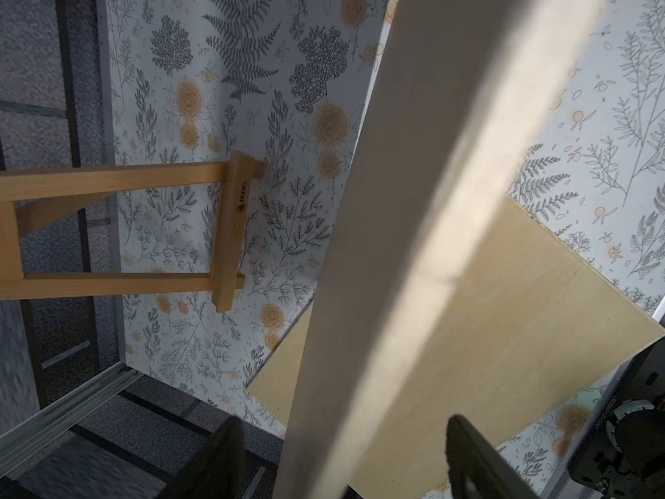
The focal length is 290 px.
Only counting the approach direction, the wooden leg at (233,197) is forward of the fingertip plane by 264 mm.
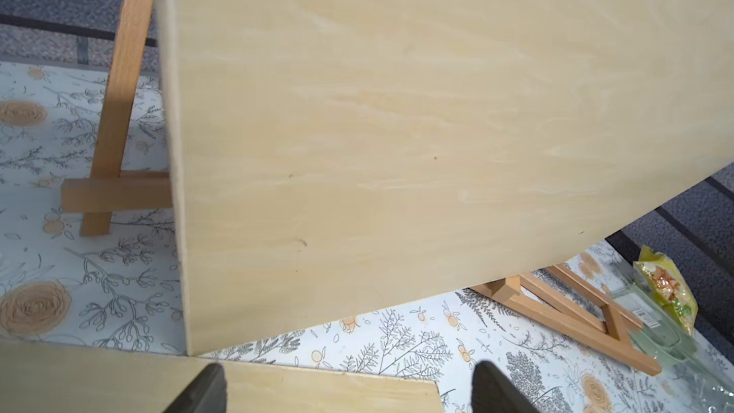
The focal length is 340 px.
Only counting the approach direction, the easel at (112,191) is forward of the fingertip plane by 166 mm.
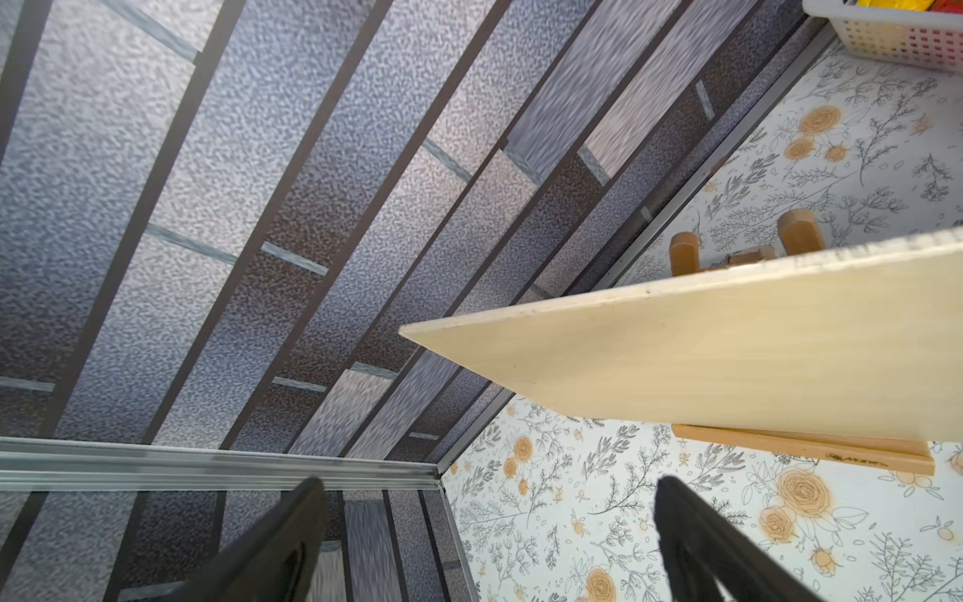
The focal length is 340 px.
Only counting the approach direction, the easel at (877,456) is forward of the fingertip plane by 138 mm.
